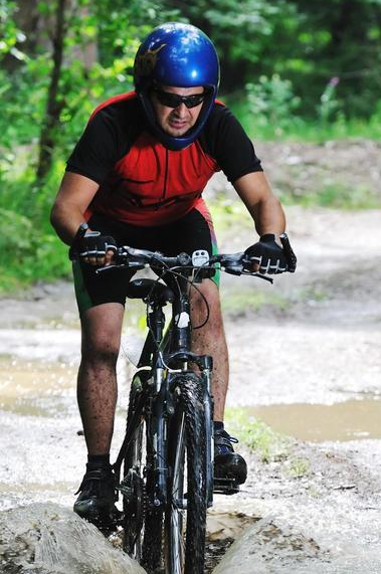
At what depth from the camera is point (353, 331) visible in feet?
77.3

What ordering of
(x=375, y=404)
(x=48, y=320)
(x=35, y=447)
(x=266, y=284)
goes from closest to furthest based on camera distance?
(x=35, y=447) < (x=375, y=404) < (x=48, y=320) < (x=266, y=284)

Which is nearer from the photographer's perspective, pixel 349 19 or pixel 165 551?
pixel 165 551

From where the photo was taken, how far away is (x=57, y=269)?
91.3ft

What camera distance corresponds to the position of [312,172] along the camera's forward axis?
39853 mm

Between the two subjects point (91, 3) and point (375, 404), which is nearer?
point (375, 404)

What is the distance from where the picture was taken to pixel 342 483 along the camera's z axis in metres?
14.0

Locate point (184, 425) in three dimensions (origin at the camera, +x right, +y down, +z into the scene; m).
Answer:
(-0.02, 0.52, 10.06)

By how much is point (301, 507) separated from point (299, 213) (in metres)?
22.8

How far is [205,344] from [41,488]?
9.27 feet

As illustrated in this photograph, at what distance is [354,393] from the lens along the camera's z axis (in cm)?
1884

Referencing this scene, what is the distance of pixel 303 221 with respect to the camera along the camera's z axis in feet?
115

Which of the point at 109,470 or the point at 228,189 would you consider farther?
the point at 228,189

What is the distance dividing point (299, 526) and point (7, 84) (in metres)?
16.0

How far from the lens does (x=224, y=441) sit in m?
11.0

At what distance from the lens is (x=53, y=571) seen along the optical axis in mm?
10386

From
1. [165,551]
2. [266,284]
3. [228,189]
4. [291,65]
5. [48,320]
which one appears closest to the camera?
[165,551]

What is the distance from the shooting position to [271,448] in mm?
14983

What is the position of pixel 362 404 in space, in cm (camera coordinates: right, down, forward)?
(117, 80, 1814)

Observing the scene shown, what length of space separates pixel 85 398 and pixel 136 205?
0.90 meters

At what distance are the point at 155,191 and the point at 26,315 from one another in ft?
44.6

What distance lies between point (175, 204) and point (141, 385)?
0.78 metres

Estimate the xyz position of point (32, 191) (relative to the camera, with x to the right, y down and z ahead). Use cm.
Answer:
(-170, -103, 2880)
